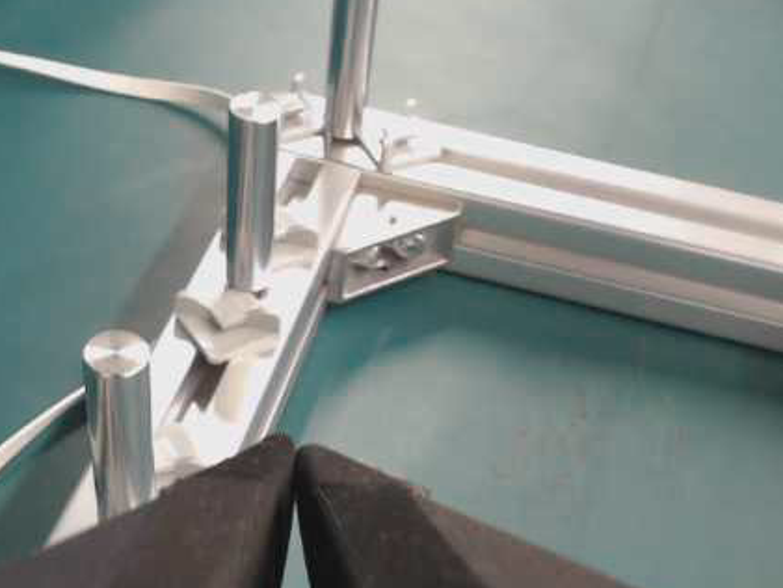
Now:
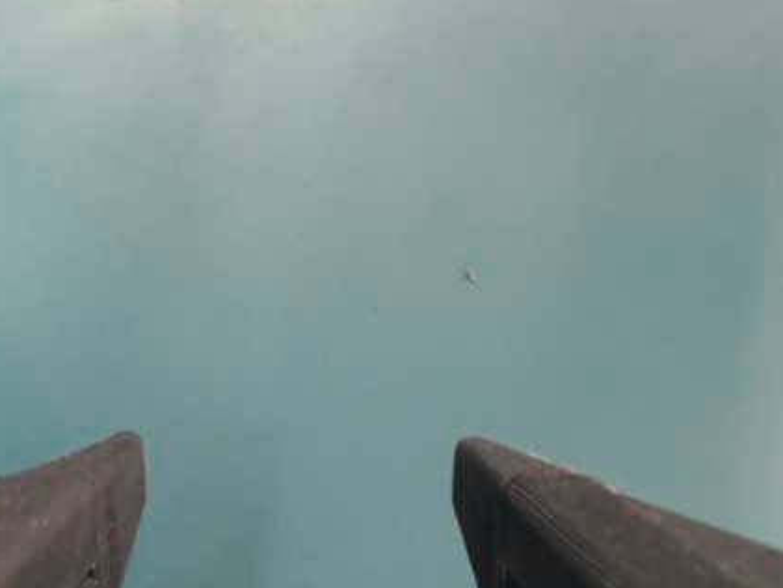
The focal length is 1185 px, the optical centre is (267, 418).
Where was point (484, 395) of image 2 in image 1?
out of view
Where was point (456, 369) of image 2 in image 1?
out of view
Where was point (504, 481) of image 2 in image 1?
on the gripper
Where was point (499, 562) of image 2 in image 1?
on the gripper
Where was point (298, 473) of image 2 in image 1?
out of view
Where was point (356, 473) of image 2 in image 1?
out of view
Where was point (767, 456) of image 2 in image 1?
out of view
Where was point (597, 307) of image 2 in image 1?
out of view
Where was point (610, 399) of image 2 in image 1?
out of view
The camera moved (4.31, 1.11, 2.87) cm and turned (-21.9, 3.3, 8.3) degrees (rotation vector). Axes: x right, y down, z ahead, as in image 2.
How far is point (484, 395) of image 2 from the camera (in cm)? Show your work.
Same point in image 1: out of view, so can't triangulate
Estimated depth ≈ 22.0 cm
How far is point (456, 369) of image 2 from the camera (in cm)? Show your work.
Same point in image 1: out of view, so can't triangulate
Estimated depth ≈ 22.2 cm
